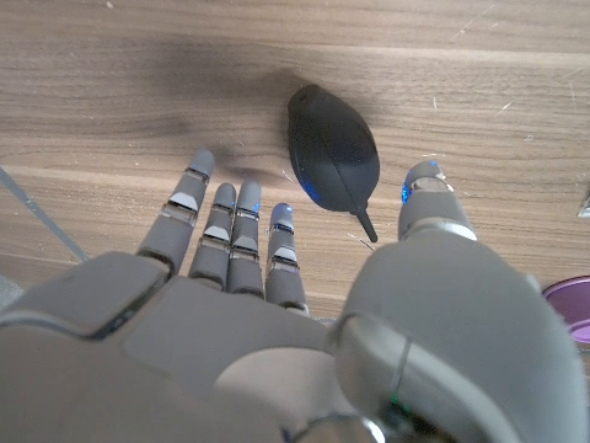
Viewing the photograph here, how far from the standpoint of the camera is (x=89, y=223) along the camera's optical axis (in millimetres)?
302

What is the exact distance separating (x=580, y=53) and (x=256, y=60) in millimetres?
169

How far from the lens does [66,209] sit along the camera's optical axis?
28.8 cm

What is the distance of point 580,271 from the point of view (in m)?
0.277

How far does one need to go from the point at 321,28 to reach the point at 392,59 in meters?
0.043

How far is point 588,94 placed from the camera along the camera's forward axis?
0.541ft

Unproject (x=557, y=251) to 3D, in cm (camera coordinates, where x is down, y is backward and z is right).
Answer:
(2.6, -26.1, 23.5)

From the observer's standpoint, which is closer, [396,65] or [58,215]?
[396,65]

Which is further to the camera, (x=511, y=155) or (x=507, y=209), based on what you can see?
(x=507, y=209)

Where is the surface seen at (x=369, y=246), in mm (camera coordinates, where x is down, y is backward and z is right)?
(24, -282, 74)

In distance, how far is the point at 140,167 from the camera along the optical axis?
0.233 metres

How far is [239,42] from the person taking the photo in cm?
15.8

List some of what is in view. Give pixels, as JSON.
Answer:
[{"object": "air blower", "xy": [333, 150]}]

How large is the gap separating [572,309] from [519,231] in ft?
0.356

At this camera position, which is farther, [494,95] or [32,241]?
[32,241]

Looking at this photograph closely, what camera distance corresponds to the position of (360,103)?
17.8 centimetres

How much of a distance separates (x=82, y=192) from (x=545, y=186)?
40.0 centimetres

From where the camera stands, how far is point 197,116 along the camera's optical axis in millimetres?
193
